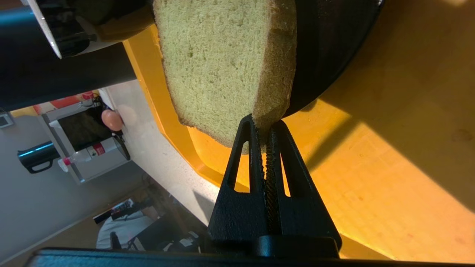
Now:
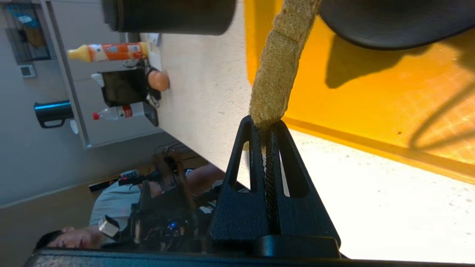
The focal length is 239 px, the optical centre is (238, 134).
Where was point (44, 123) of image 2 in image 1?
[32, 168]
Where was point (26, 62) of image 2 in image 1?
[2, 112]
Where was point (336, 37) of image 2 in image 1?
hidden
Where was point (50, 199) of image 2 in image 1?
[58, 239]
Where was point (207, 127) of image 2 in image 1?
[161, 166]
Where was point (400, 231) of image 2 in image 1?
out of view
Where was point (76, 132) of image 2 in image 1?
[66, 170]
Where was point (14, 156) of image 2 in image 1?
[12, 207]
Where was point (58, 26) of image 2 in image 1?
hidden
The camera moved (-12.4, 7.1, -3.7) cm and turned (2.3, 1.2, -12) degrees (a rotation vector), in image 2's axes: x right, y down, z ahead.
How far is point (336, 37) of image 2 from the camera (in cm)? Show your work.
Same point in image 1: hidden, so can't triangulate
Estimated depth: about 25.9 cm
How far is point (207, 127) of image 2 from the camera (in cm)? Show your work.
Same point in image 1: (161, 166)
Lens distortion: small
With the camera's turn undone = (161, 166) rotated by (-2.3, -1.2, 12) degrees = (149, 159)
Disparity in x = 149 - 207 = -58 px
Pixels from centre = 149 - 238 = -89 px
Depth = (focal length * move right - pixels from centre * move ahead) / disparity = (239 * (-12.4) - (-89) * (-3.7)) / (-58) = (-2963.6 - 329.3) / (-58) = -3292.9 / (-58) = 56.8 cm
